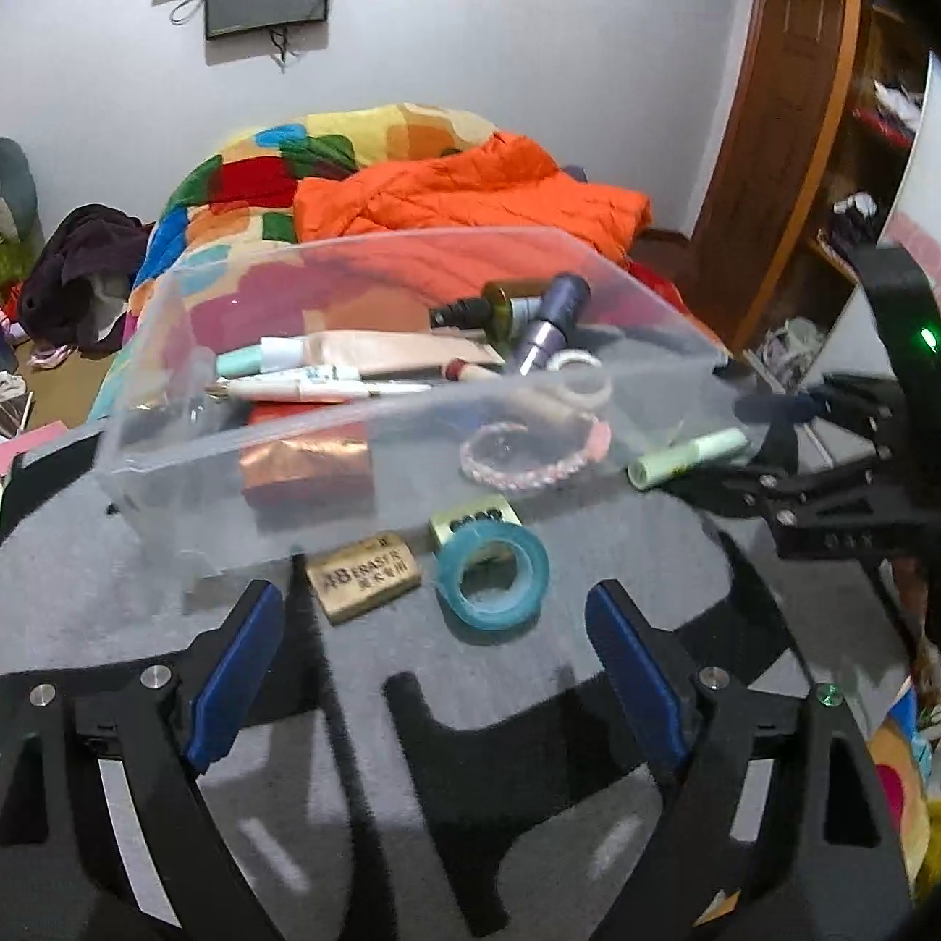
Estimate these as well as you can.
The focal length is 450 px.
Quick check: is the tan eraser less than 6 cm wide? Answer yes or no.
Yes
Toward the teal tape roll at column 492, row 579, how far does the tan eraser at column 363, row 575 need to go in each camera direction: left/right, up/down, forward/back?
5.0 cm to the right, 0.5 cm down, 1.2 cm forward
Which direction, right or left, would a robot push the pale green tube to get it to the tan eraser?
Left
